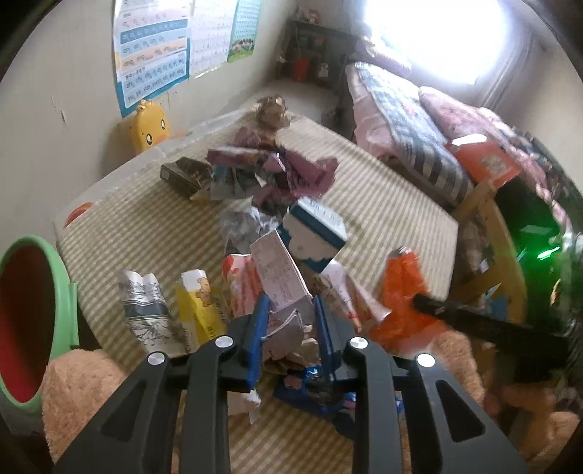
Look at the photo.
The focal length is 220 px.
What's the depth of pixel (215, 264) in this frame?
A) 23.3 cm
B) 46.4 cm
A
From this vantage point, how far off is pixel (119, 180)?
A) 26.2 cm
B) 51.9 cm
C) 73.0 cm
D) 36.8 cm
A
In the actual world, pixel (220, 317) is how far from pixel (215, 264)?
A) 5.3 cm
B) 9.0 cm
B
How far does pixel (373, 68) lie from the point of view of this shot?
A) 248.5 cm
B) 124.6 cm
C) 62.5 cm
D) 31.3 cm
B
